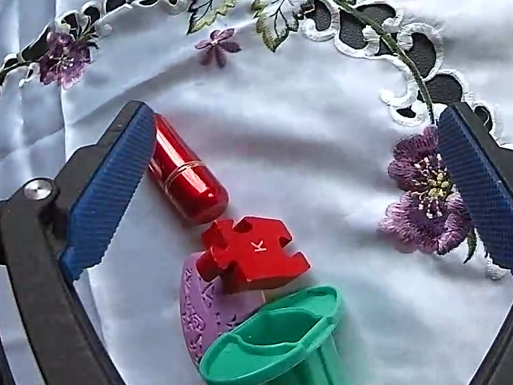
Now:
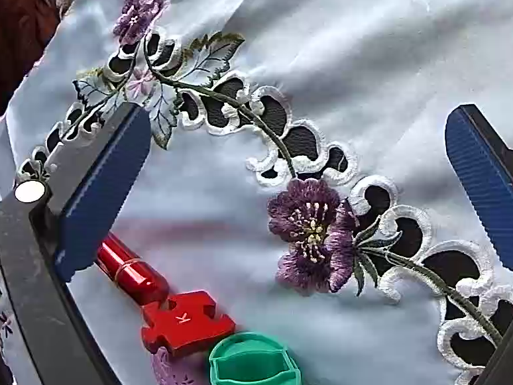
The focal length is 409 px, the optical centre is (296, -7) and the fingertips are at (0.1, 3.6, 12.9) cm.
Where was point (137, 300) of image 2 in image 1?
[188, 211]
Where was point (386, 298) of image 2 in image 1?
[487, 272]
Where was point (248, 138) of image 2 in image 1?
[387, 69]
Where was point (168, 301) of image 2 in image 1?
[239, 222]
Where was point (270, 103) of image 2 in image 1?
[420, 42]
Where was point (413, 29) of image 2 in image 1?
out of view
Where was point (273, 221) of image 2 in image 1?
[394, 163]
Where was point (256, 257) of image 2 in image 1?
[359, 196]
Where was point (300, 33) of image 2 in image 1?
out of view
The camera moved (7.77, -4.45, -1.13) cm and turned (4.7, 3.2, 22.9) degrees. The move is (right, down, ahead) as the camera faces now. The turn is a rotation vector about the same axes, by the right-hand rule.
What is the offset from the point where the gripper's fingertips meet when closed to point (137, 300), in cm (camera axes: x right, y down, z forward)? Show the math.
Match in image 1: (188, 211)
Lens distortion: too large to triangulate
Depth by eye: about 17.3 cm
Right of the camera: about -9.2 cm
Down from the camera: about 17.8 cm
From the fingertips = (right, down, depth) - fingertips = (-9.2, 17.8, 17.3) - (0.1, 3.6, 12.9) = (-9.3, 14.2, 4.4) cm
Between the fingers? no
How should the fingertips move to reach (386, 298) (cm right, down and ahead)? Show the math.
Match in image 1: (487, 272)
Lens distortion: too large to triangulate
Depth by eye: about 13.8 cm
Right of the camera: about 3.9 cm
Down from the camera: about 13.3 cm
From the fingertips = (right, down, depth) - fingertips = (3.9, 13.3, 13.8) - (0.1, 3.6, 12.9) = (3.8, 9.7, 0.9) cm
Between the fingers? no
